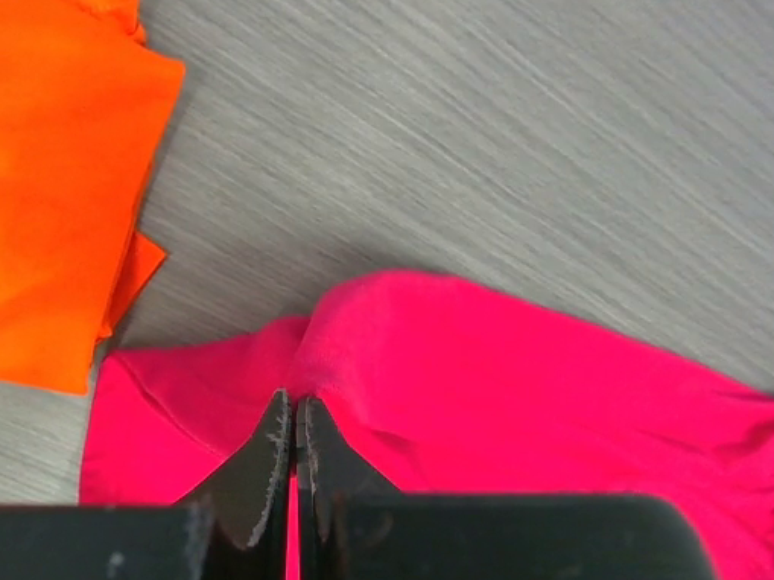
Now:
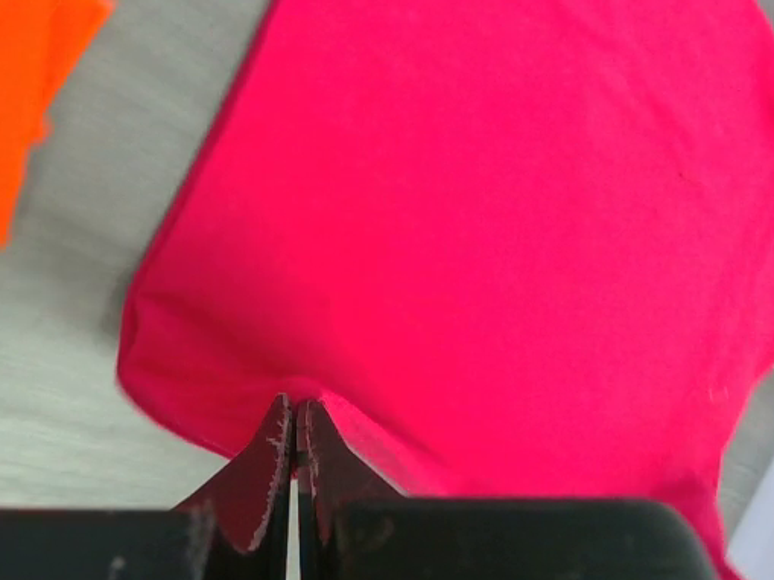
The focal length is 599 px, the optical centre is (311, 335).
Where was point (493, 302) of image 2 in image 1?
[499, 450]
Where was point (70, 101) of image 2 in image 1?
[142, 305]
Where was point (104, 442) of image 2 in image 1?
hidden
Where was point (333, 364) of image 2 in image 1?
hidden
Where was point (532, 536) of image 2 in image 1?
on the gripper
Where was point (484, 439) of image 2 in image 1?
hidden
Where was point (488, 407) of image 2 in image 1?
hidden
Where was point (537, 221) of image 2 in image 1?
[543, 382]
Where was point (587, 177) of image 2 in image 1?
[600, 344]
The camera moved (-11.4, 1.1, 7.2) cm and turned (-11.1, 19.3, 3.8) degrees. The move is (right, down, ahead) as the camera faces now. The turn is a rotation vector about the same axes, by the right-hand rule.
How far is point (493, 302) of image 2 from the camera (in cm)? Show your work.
In image 1: (499, 450)
Lens distortion: small
With the camera's turn undone = (499, 450) rotated by (11.1, -19.3, -3.8) degrees = (293, 324)
Shift in x = 293 - 493 = -200 px
Pixels from centre = 293 - 311 = -18 px
Depth = (focal length * move right - pixels from centre * move ahead) / shift = (599 * (-11.4) - (-18) * 7.2) / (-200) = (-6828.6 - (-129.6)) / (-200) = -6699 / (-200) = 33.5 cm
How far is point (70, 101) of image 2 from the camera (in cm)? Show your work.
In image 1: (142, 305)
Lens distortion: small
With the camera's turn undone = (142, 305) rotated by (11.1, -19.3, -3.8) degrees = (-126, 190)
Shift in x = -126 - 70 = -196 px
Pixels from centre = -126 - 311 = -437 px
Depth = (focal length * move right - pixels from centre * move ahead) / shift = (599 * (-11.4) - (-437) * 7.2) / (-196) = (-6828.6 - (-3146.4)) / (-196) = -3682.2 / (-196) = 18.8 cm
